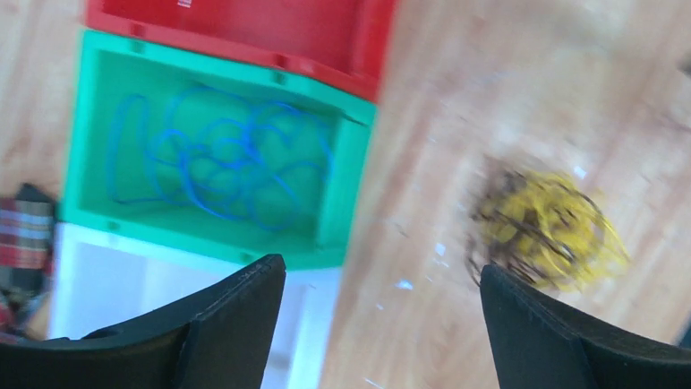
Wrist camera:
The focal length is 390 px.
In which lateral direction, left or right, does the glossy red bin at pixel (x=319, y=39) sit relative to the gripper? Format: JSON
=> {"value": "left"}
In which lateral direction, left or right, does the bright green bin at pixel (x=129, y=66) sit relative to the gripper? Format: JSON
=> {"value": "left"}
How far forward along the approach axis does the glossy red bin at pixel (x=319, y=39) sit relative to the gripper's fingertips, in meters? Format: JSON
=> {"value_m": 0.214}
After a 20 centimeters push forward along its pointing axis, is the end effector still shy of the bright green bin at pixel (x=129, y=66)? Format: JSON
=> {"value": false}
